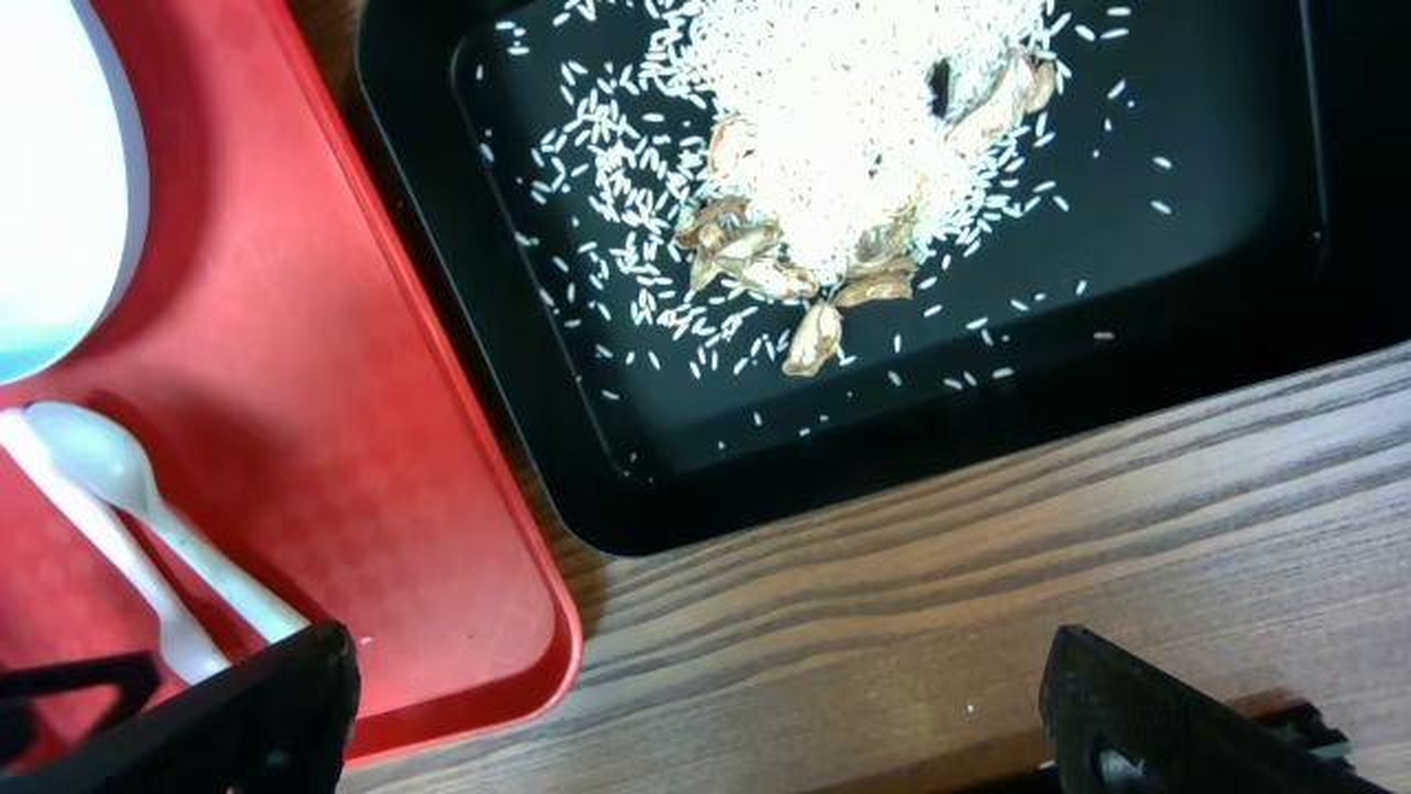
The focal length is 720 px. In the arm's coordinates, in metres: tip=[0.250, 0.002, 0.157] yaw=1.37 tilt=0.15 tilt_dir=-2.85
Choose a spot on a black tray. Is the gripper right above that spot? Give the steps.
Black tray: pixel (1246, 287)
Going straight down, the gripper lands at: (733, 358)
Gap right in the image ≈ 0.163 m
Gap up in the image ≈ 0.029 m
Image right, in the arm's axes = (cos(yaw), sin(yaw)) = (cos(1.37), sin(1.37)) = (0.199, 0.980)
Image up, in the arm's axes = (-sin(yaw), cos(yaw)) = (-0.980, 0.199)
Move = gap right × image right + gap up × image up = 0.163 × (0.199, 0.980) + 0.029 × (-0.980, 0.199) = (0.004, 0.166) m
Goal = tip + move = (0.250, 0.002) + (0.004, 0.166) = (0.254, 0.168) m
Length of the move = √(0.004² + 0.166²) = 0.166 m
Lined up (within 0.02 m)? 0.166 ≥ 0.02, so no
